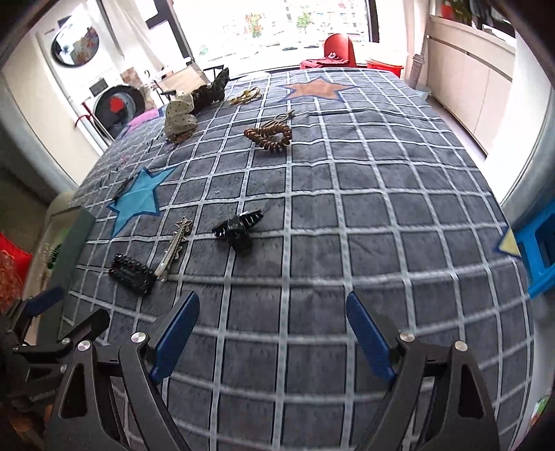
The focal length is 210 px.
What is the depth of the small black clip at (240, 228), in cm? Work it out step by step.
Real size ≈ 2.8 cm
Endpoints: (234, 216), (250, 248)
Size in the image = sqrt((250 - 234)^2 + (248 - 216)^2) = 36 px
Depth = focal length * real size / size in the image = 210 * 2.8 / 36 = 16.3 cm
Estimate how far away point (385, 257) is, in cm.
13.8
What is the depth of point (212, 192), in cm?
21.1
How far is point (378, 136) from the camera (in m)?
0.21
